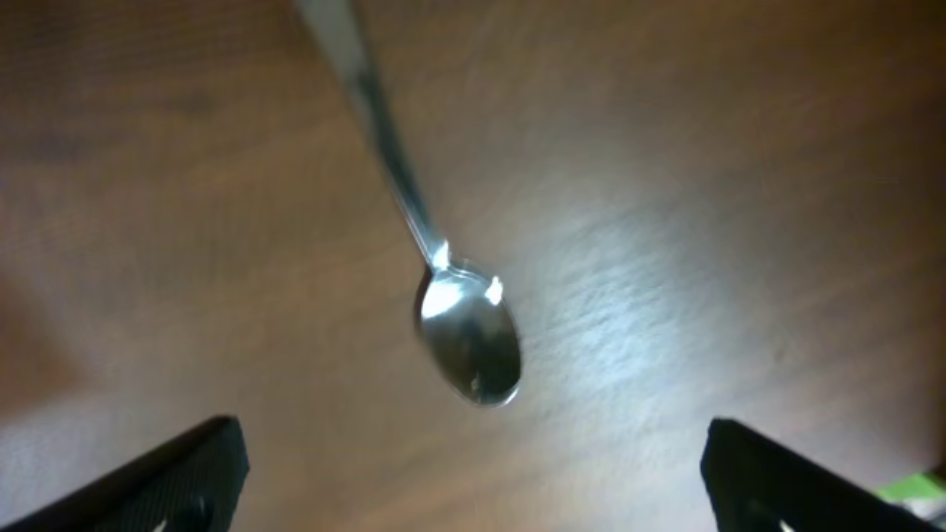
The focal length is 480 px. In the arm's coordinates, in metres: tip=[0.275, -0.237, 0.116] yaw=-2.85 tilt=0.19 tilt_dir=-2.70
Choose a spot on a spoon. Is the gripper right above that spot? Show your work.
Spoon: at (464, 319)
Where the gripper would land: (417, 234)
Gap right in the image ≈ 0.020 m
Gap up in the image ≈ -0.039 m
Image right, in the arm's axes = (cos(yaw), sin(yaw)) = (cos(-2.85), sin(-2.85)) = (-0.958, -0.287)
Image up, in the arm's axes = (-sin(yaw), cos(yaw)) = (0.287, -0.958)
Move = gap right * image right + gap up * image up = 0.020 * (-0.958, -0.287) + (-0.039) * (0.287, -0.958) = (-0.030, 0.032) m
New position = tip + move = (0.275, -0.237) + (-0.030, 0.032) = (0.245, -0.205) m
Length of the move = sqrt((-0.030)^2 + 0.032^2) = 0.044 m
Lined up (within 0.02 m)? 0.044 >= 0.02, so no
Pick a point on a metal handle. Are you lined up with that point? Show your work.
Metal handle: at (349, 53)
Where the gripper would land: (417, 234)
Gap right in the image ≈ -0.022 m
Gap up in the image ≈ 0.072 m
Image right, in the arm's axes = (cos(yaw), sin(yaw)) = (cos(-2.85), sin(-2.85)) = (-0.958, -0.287)
Image up, in the arm's axes = (-sin(yaw), cos(yaw)) = (0.287, -0.958)
Move = gap right * image right + gap up * image up = -0.022 * (-0.958, -0.287) + 0.072 * (0.287, -0.958) = (0.042, -0.063) m
New position = tip + move = (0.275, -0.237) + (0.042, -0.063) = (0.317, -0.300) m
Length of the move = sqrt(0.042^2 + (-0.063)^2) = 0.076 m
Lined up (within 0.02 m)? 0.076 >= 0.02, so no
